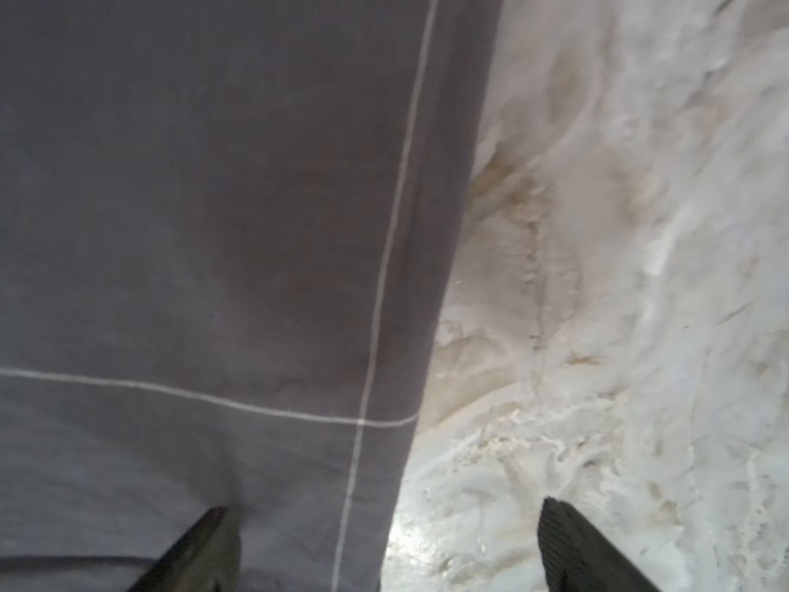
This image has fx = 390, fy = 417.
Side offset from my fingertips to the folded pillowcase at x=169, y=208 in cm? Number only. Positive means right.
-4.8
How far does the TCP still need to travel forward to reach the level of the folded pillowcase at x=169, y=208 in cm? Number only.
2.1
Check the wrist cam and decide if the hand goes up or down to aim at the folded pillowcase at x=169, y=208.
up
